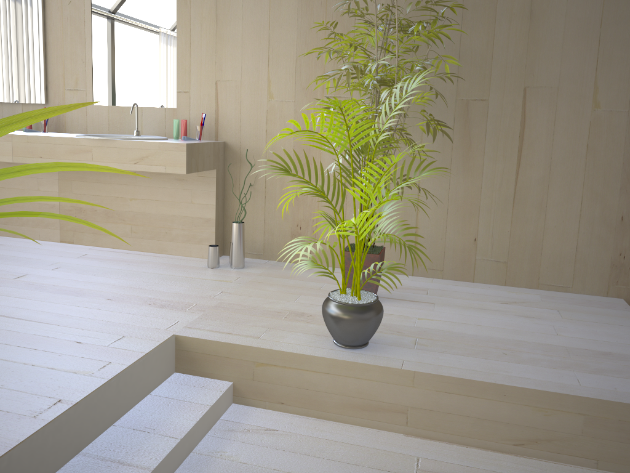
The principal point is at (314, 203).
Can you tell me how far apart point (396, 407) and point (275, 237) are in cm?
170

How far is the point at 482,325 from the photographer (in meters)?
2.58

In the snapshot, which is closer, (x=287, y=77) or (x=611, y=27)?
(x=611, y=27)

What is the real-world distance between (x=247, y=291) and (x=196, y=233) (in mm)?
811

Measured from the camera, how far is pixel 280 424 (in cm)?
215

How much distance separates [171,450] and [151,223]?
210 cm

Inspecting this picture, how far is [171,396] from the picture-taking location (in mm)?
2147

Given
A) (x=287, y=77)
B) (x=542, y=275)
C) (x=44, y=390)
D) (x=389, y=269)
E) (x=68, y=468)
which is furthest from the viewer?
(x=287, y=77)

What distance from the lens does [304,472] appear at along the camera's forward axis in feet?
6.10

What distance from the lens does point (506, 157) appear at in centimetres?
316

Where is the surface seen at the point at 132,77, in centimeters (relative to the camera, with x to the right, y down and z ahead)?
(-125, -87, 373)

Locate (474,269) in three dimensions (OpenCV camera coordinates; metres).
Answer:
(0.96, 0.40, 3.29)

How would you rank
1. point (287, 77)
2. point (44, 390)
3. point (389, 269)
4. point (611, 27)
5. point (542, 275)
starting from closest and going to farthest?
1. point (44, 390)
2. point (389, 269)
3. point (611, 27)
4. point (542, 275)
5. point (287, 77)

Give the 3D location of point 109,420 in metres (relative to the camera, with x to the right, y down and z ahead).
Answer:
(-0.72, 0.76, 1.92)

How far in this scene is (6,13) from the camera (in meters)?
3.90

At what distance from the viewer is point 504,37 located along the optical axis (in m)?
3.08

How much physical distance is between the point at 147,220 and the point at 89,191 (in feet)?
1.60

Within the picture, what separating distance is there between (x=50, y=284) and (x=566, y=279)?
2.90m

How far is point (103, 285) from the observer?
2959mm

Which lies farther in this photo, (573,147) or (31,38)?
(31,38)

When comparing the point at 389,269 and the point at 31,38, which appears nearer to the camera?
the point at 389,269

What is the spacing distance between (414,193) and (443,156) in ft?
0.91

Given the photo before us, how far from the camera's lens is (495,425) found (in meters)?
2.02
